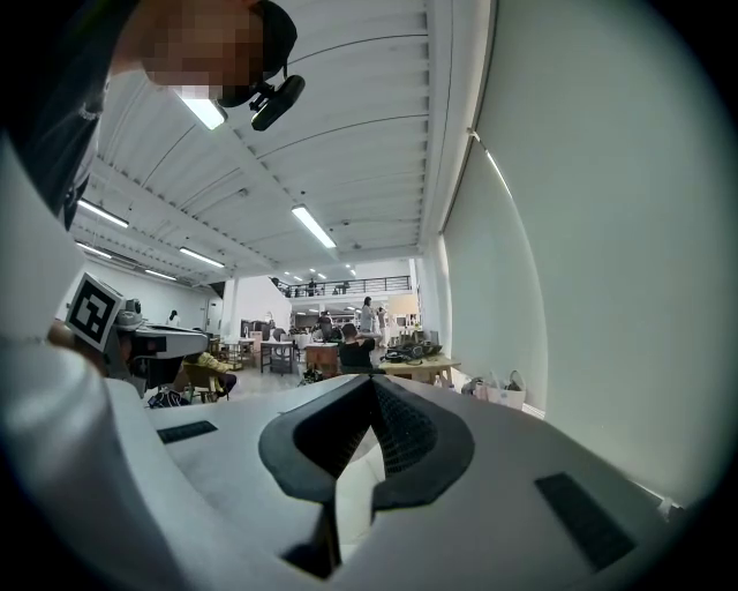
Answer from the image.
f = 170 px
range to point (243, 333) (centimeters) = 413
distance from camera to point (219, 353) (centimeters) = 380
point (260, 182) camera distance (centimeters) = 168
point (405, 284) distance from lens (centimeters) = 468
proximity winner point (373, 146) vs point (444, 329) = point (373, 146)
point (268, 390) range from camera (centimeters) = 253
